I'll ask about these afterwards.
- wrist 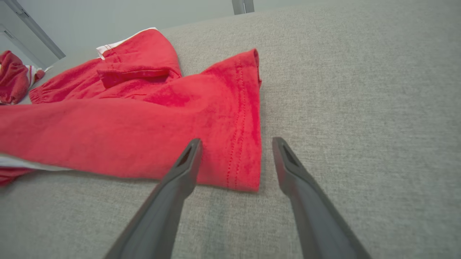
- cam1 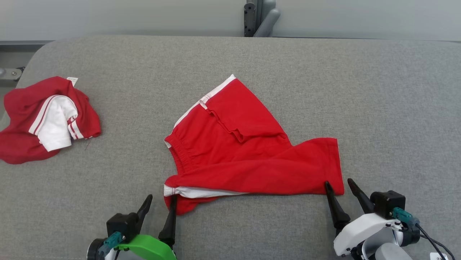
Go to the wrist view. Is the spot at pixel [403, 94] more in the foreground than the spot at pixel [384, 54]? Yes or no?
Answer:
Yes
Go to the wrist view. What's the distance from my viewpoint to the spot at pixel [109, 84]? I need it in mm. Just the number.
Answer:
204
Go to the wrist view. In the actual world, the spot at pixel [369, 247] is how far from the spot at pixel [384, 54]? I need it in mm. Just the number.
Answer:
163
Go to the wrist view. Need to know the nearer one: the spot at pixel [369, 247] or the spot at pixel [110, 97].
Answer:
spot at pixel [369, 247]
